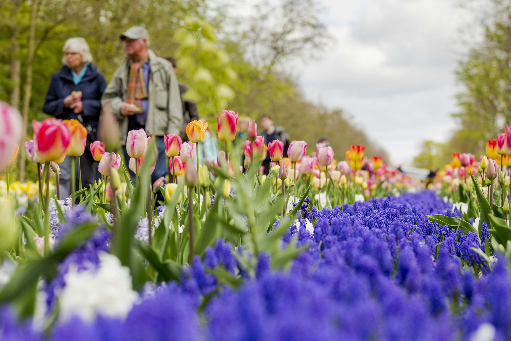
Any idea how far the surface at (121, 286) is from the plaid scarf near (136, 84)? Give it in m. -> 2.640 metres
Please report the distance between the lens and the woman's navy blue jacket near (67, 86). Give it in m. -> 4.529 metres
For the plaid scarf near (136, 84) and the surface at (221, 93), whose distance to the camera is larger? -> the plaid scarf near (136, 84)
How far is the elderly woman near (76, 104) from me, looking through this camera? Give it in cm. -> 426.9 centimetres
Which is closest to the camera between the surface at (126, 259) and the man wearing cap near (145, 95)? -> the surface at (126, 259)
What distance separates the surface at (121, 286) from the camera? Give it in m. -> 1.959 metres
